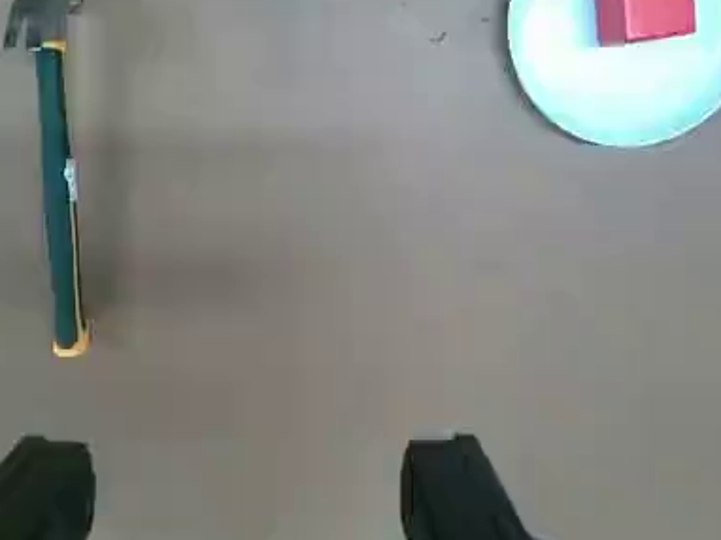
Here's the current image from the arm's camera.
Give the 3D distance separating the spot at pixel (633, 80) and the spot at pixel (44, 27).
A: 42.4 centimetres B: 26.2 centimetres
A
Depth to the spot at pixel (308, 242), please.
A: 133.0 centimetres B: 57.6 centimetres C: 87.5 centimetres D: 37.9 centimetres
B
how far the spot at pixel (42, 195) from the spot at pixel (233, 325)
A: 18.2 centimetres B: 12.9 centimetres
A
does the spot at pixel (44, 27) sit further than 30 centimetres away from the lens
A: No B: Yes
B
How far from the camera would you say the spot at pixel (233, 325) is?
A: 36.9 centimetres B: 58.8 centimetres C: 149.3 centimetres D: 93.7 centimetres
B
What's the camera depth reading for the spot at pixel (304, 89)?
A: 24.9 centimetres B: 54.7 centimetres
B
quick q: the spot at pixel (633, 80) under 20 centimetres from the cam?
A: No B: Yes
A
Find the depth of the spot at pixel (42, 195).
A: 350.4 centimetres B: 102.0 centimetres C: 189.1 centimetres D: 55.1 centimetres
D
